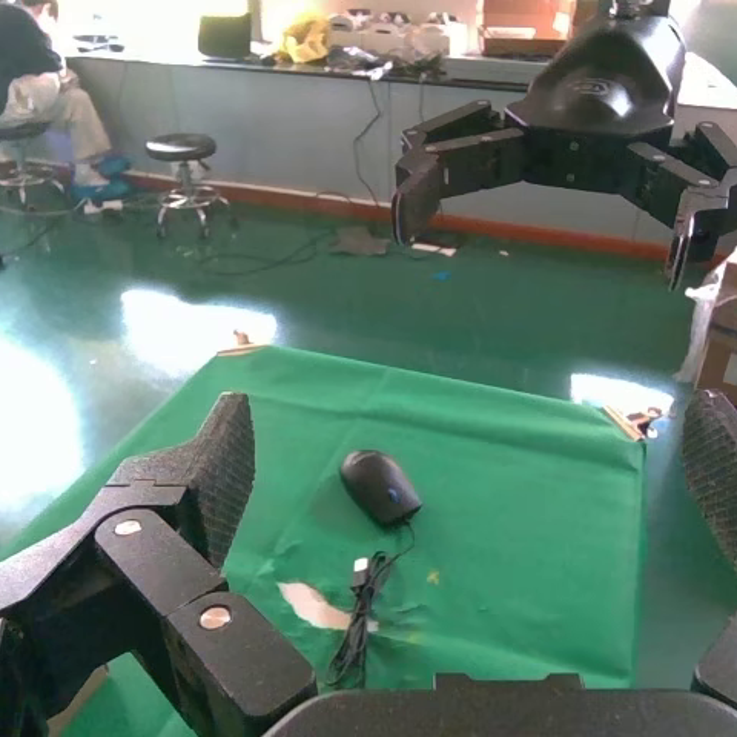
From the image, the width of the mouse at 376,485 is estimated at 2.1 inches.
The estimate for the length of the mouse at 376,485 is 3.7 inches.
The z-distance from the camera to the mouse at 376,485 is 25.9 inches.
